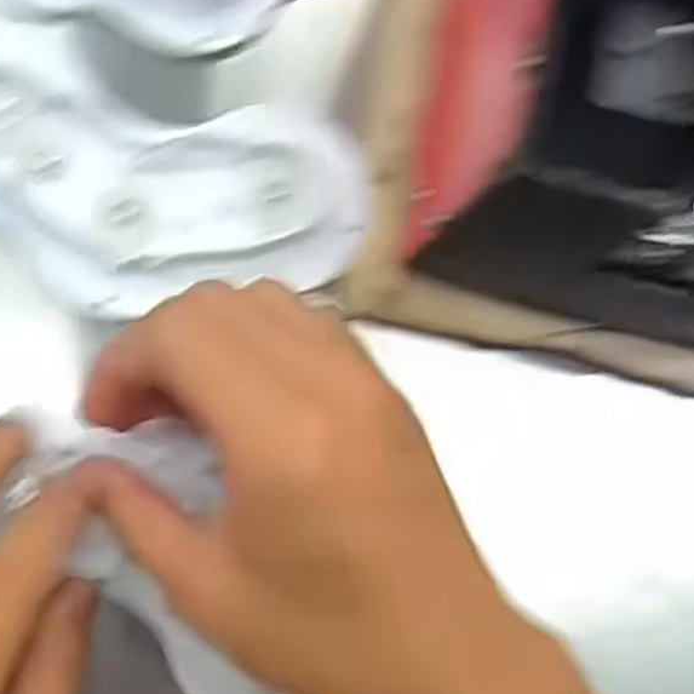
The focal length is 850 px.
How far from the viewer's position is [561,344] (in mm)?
316

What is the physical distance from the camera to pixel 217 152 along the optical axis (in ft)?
0.949

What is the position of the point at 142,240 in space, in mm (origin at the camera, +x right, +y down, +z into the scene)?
(-67, -34, 279)

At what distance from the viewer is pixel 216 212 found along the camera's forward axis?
286mm

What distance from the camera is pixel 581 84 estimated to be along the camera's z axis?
0.249 metres

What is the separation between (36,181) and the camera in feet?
0.897

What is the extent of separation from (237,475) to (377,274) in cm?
11.7

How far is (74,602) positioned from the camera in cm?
23.9

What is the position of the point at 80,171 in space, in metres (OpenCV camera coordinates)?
(-0.086, -0.056, 0.278)

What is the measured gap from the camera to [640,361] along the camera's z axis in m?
0.323

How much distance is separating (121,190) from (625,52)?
0.144 meters

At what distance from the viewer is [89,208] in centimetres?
27.7

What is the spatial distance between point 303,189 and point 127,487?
11.5cm

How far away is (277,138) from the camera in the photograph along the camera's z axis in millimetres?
293

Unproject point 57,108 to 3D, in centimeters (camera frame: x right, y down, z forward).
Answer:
(-9.4, -7.6, 28.0)

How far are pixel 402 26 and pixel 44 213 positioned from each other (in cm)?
14.6
